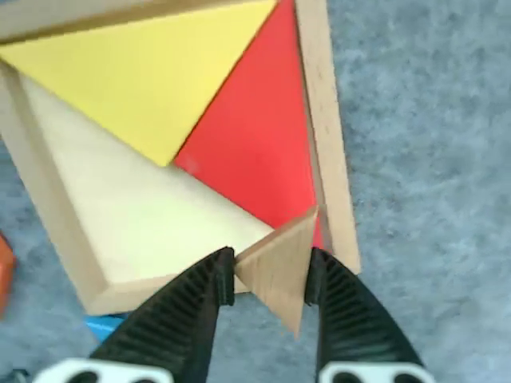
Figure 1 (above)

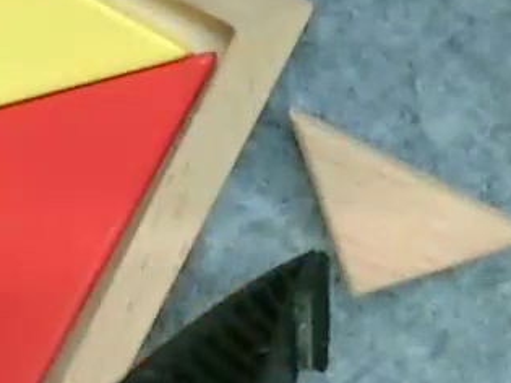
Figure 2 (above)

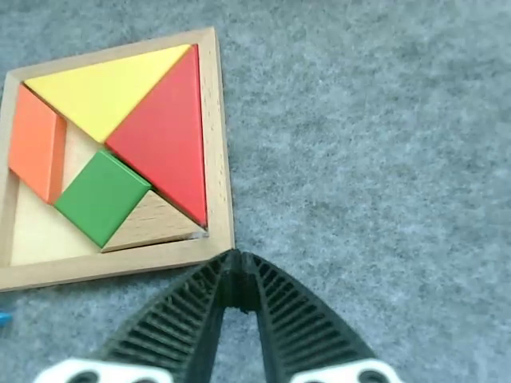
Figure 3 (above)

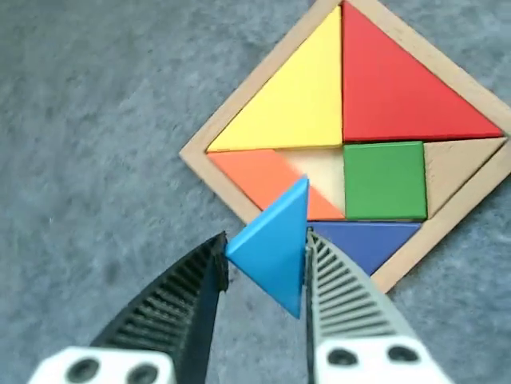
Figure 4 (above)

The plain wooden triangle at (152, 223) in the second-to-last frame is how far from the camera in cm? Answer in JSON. {"result_cm": 15.2}
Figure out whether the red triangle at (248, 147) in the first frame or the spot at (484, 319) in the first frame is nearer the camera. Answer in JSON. {"result": "red triangle at (248, 147) in the first frame"}
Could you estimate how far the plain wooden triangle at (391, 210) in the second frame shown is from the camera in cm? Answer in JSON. {"result_cm": 12.3}
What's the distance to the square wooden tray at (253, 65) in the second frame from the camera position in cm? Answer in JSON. {"result_cm": 12.0}
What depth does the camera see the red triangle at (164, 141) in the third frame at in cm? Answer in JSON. {"result_cm": 16.3}
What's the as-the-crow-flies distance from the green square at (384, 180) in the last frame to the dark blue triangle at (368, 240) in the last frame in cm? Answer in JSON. {"result_cm": 2.8}
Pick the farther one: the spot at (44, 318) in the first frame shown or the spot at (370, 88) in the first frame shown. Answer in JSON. {"result": "spot at (44, 318) in the first frame shown"}
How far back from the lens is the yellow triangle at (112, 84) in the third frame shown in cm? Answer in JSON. {"result_cm": 17.9}
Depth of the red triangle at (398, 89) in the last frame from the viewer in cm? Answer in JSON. {"result_cm": 16.4}
